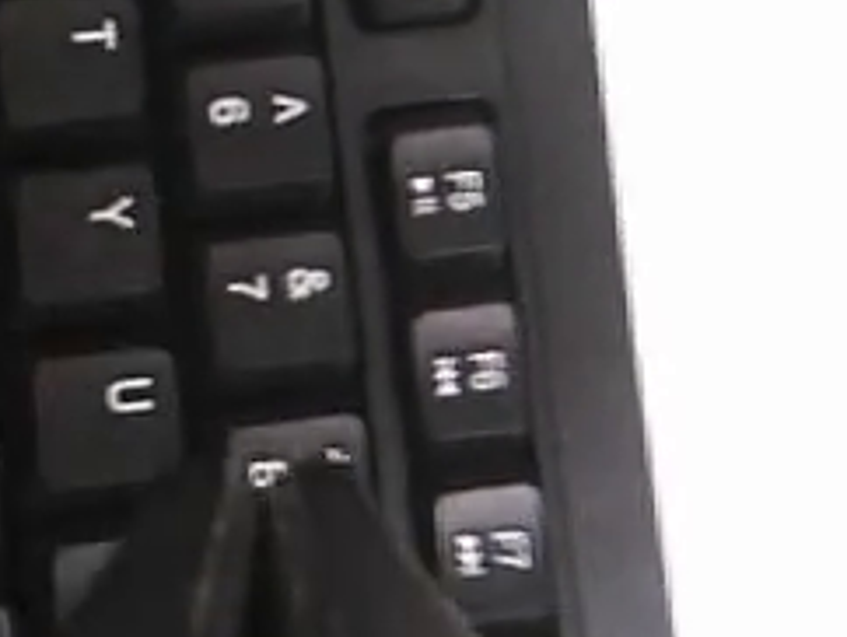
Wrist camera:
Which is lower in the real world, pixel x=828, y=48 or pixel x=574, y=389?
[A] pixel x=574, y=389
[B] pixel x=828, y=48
[B] pixel x=828, y=48
